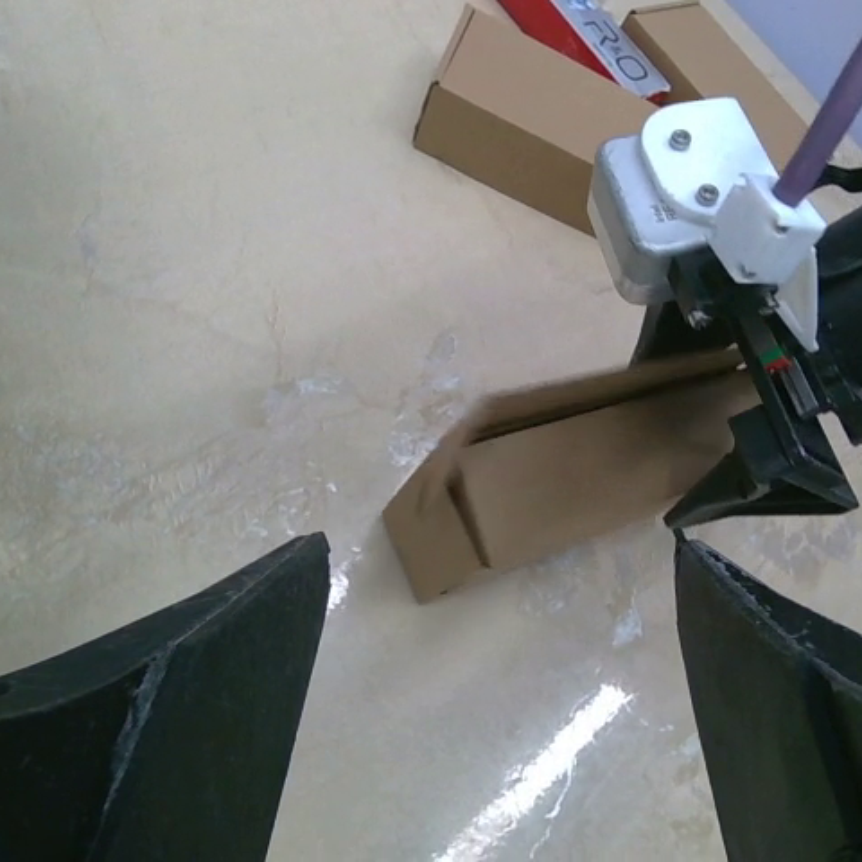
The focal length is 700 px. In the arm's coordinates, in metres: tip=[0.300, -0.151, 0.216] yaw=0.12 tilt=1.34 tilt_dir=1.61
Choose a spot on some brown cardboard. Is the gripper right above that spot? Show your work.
Brown cardboard: pixel (516, 115)
Going straight down, the gripper lands at: (362, 688)
Error right in the image ≈ 0.050 m
Error up in the image ≈ 0.339 m
Image right, in the arm's axes = (cos(yaw), sin(yaw)) = (cos(0.12), sin(0.12)) = (0.993, 0.120)
Image up, in the arm's axes = (-sin(yaw), cos(yaw)) = (-0.120, 0.993)
Move = error right × image right + error up × image up = 0.050 × (0.993, 0.120) + 0.339 × (-0.120, 0.993) = (0.009, 0.343) m
New position = tip + move = (0.300, -0.151) + (0.009, 0.343) = (0.309, 0.192) m
Distance to move = √(0.009² + 0.343²) = 0.343 m
Lined up (within 0.02 m)? 0.343 ≥ 0.02, so no
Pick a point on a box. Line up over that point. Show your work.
Box: pixel (552, 466)
Going straight down, the gripper lands at: (362, 688)
Error right in the image ≈ 0.054 m
Error up in the image ≈ 0.075 m
Image right, in the arm's axes = (cos(yaw), sin(yaw)) = (cos(0.12), sin(0.12)) = (0.993, 0.120)
Image up, in the arm's axes = (-sin(yaw), cos(yaw)) = (-0.120, 0.993)
Move = error right × image right + error up × image up = 0.054 × (0.993, 0.120) + 0.075 × (-0.120, 0.993) = (0.045, 0.081) m
New position = tip + move = (0.300, -0.151) + (0.045, 0.081) = (0.345, -0.070) m
Distance to move = √(0.045² + 0.081²) = 0.093 m
Lined up already (within 0.02 m)? 0.093 ≥ 0.02, so no
